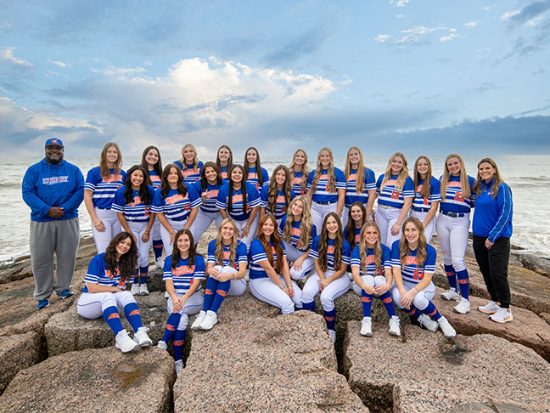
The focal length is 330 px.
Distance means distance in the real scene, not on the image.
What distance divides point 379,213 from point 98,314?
4446 mm

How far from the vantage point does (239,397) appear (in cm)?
270

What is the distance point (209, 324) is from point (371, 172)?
146 inches

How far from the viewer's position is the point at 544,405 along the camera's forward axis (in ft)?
8.60

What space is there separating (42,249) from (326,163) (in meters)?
4.60

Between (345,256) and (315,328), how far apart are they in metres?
1.32

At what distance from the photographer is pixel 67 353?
3658 mm

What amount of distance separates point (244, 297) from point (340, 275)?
1.41 metres

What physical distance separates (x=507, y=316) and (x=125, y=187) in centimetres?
560

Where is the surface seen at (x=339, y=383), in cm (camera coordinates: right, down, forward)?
(54, 150, 282)

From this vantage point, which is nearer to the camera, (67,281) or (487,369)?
(487,369)

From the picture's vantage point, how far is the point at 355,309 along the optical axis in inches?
178

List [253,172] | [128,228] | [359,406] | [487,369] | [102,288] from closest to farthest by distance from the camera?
1. [359,406]
2. [487,369]
3. [102,288]
4. [128,228]
5. [253,172]

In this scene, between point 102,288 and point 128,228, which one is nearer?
point 102,288

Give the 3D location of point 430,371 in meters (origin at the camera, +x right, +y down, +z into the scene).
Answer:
(1.49, 1.58, 3.17)

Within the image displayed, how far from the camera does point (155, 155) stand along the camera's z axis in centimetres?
547

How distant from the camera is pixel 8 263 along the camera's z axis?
9.35 metres

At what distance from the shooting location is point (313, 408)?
8.37 ft

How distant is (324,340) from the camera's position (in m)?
3.48

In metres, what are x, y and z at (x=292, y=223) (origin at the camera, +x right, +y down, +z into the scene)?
(0.27, 0.26, 5.20)

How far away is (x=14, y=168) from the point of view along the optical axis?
42951 mm

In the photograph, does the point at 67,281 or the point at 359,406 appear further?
the point at 67,281

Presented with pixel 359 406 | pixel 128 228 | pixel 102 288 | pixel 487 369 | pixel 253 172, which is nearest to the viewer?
pixel 359 406
